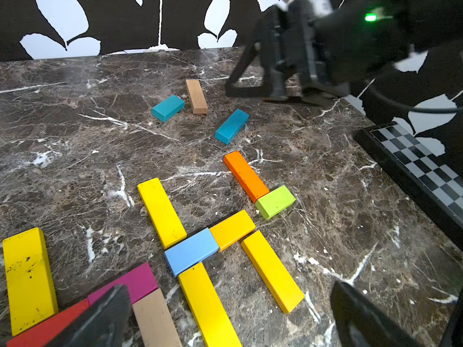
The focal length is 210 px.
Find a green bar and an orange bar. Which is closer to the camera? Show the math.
Green bar: at (272, 203), depth ≈ 31.8 cm
Orange bar: at (235, 161), depth ≈ 35.1 cm
Compare the depths: 31.8 < 35.1
Answer: green bar
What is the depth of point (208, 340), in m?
0.20
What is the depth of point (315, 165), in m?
0.41
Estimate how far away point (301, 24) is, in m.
0.17
